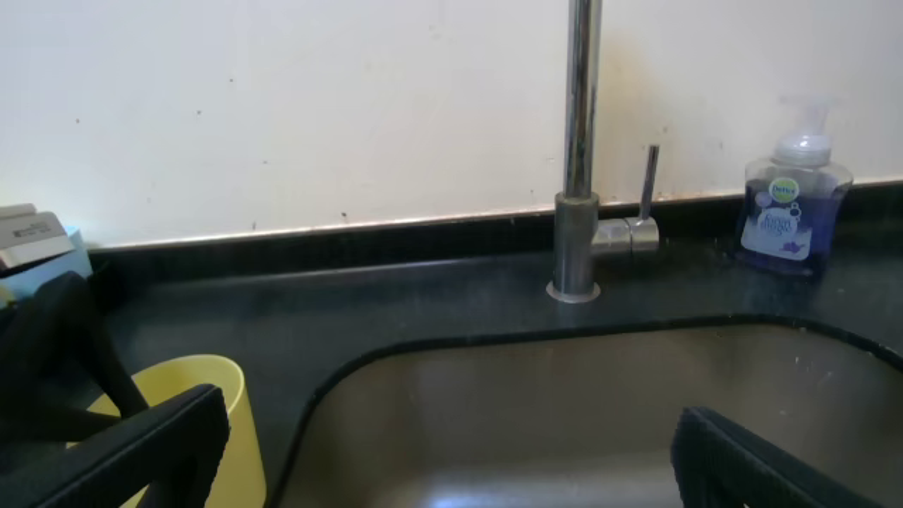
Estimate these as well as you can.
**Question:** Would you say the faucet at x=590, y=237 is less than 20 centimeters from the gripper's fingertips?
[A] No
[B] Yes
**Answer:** A

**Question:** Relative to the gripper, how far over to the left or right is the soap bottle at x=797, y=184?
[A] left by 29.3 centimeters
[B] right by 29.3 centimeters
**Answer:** B

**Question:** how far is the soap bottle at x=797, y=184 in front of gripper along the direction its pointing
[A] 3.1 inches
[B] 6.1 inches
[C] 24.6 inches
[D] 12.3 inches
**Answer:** D

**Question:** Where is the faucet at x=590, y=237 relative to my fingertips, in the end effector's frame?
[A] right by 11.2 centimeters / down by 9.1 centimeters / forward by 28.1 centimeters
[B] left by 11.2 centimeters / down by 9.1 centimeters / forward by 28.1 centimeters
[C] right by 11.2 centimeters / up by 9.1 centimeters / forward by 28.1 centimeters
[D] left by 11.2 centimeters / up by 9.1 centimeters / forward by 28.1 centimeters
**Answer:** A

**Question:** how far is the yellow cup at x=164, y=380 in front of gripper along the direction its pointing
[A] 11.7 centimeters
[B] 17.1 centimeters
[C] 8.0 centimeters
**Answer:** A

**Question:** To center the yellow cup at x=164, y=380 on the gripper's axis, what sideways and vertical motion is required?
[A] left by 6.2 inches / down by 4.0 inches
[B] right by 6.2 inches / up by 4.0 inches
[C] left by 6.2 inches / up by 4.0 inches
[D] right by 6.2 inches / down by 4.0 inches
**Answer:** A

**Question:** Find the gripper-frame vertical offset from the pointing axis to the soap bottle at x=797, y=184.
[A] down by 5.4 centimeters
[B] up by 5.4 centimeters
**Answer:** A

